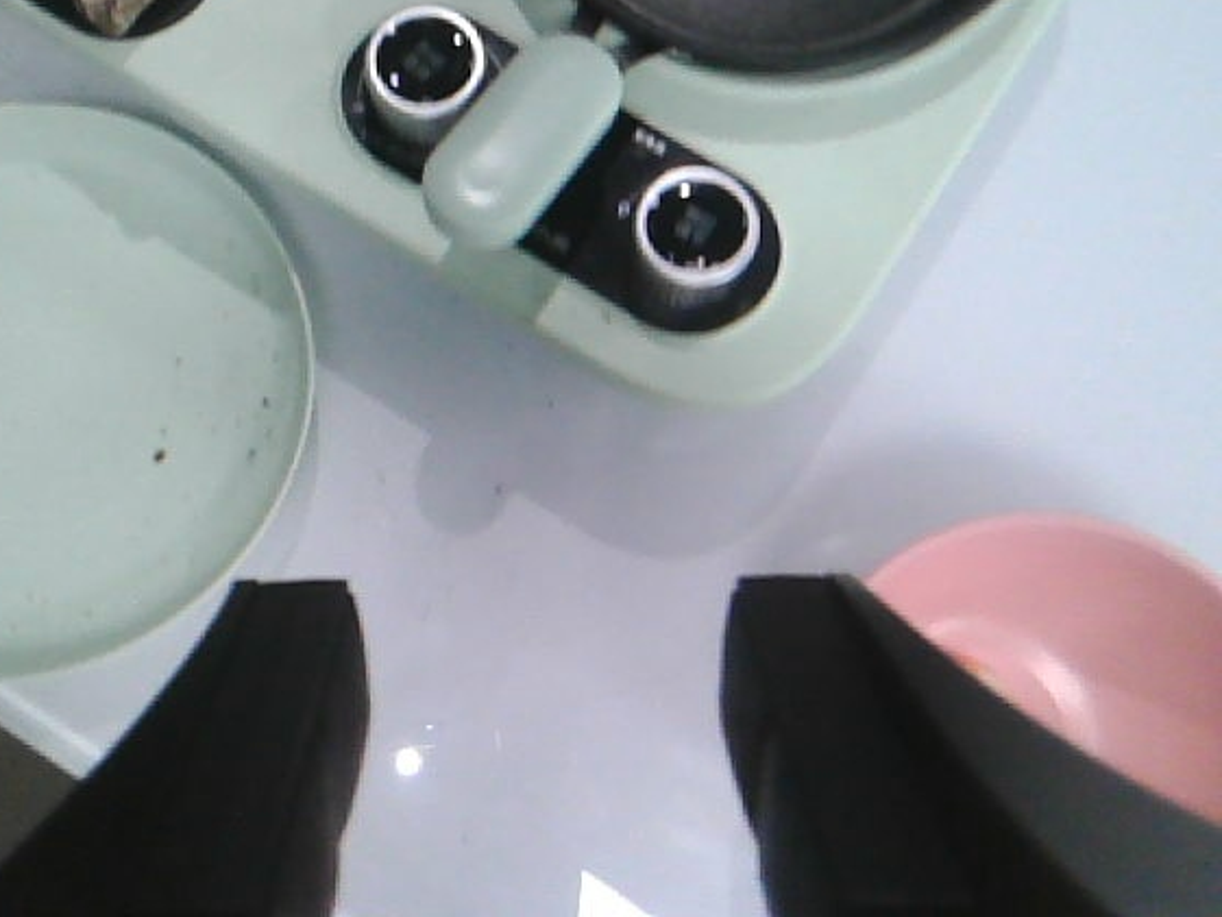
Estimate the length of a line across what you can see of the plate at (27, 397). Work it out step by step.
True size ≈ 17.5 cm
Opposite edges: (71, 107), (71, 665)
Size in the image = 665 - 107 = 558 px
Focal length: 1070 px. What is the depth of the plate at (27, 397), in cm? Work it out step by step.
Distance from the camera = focal length × true size / size in the image = 1070 × 17.5 / 558 = 33.6 cm
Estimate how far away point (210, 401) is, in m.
0.34
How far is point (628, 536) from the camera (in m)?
0.34
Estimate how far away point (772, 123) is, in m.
0.30
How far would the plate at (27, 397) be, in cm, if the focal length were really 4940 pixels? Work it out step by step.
Distance from the camera = focal length × true size / size in the image = 4940 × 17.5 / 558 = 154.9 cm
